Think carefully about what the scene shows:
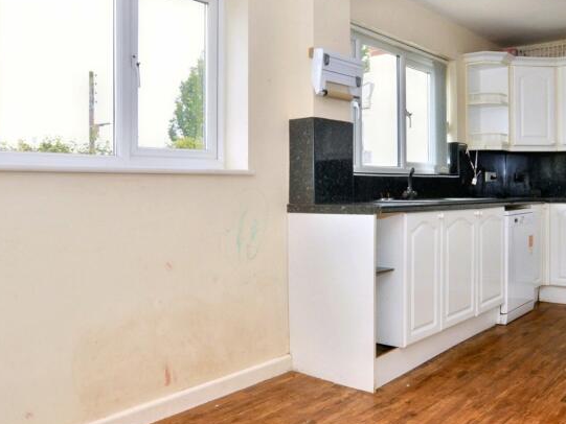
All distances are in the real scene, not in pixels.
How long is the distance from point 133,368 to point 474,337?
234cm

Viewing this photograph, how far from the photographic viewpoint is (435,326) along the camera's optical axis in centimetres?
322

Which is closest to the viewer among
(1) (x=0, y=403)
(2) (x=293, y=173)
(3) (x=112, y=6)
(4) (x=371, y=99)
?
(1) (x=0, y=403)

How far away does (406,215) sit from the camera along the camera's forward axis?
2.98 meters

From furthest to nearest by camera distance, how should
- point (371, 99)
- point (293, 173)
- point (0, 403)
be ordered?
point (371, 99) > point (293, 173) > point (0, 403)

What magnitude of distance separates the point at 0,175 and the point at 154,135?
2.52 feet

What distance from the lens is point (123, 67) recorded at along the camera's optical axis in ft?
8.55

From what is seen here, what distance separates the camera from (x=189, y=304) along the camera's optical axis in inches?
108

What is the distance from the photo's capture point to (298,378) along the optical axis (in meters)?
3.11

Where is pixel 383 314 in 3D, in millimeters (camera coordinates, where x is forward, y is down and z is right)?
(3078, 575, 568)

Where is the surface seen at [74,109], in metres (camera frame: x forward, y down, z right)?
(2.49, -0.45, -0.89)

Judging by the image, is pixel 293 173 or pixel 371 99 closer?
pixel 293 173

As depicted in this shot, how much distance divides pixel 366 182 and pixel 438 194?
1.05 metres

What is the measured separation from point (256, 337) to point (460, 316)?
1.34 meters

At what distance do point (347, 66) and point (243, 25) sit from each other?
65 centimetres

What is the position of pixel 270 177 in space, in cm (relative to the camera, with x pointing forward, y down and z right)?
(313, -20, -6)

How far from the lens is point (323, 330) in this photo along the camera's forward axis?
3.06 meters

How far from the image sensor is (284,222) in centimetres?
320

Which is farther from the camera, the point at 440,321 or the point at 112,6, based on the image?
the point at 440,321

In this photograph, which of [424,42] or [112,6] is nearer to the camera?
[112,6]

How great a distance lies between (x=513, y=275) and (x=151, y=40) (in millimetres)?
3091

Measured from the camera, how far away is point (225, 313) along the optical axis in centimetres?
290

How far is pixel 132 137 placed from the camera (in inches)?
104
